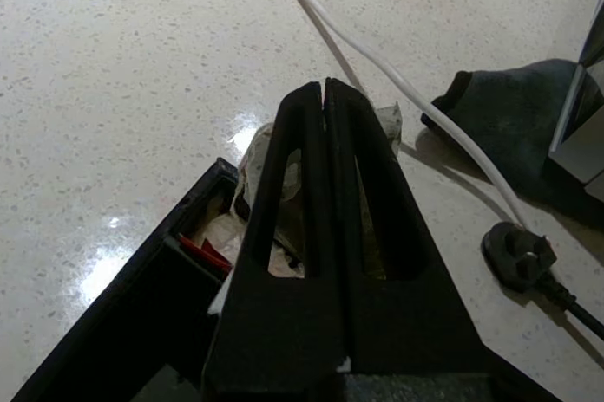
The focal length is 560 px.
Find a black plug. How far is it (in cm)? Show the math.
Pixel: (521, 257)
Endpoints: (494, 274), (537, 235)
Apparent size = √((537 - 494)² + (274 - 235)²) = 58 px
Actual size ≈ 3.4 cm
Distance from the camera = focal length · actual size / apparent size = 560 · 3.4 / 58 = 32.8 cm
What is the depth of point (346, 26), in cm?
44.4
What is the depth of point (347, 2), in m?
0.462
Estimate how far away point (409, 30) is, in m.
0.454
